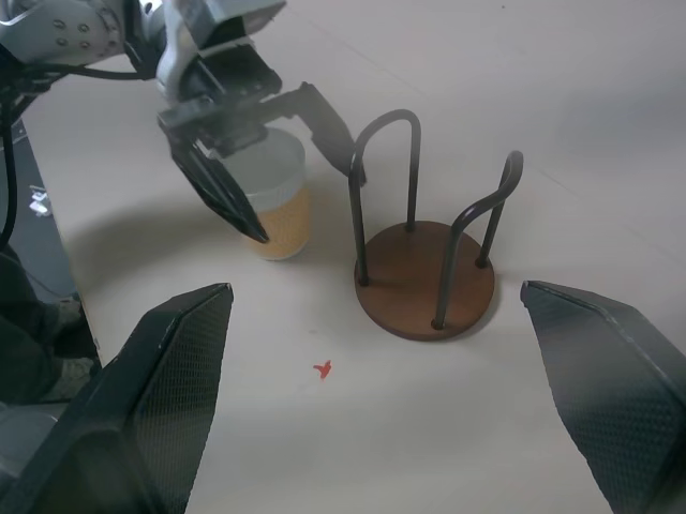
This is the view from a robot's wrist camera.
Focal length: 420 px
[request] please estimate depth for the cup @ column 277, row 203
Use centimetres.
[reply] The cup @ column 277, row 203 sits about 28.3 centimetres away.
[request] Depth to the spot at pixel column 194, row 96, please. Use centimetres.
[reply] Depth: 22.7 centimetres.
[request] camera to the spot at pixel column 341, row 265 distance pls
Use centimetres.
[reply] 32.0 centimetres, roughly.
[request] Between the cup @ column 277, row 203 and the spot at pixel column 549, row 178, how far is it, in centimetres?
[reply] The distance is about 23.0 centimetres.
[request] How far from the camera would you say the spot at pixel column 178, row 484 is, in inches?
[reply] I'd say 2.8 inches.
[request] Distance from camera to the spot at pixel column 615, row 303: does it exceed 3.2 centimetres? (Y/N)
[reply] Y
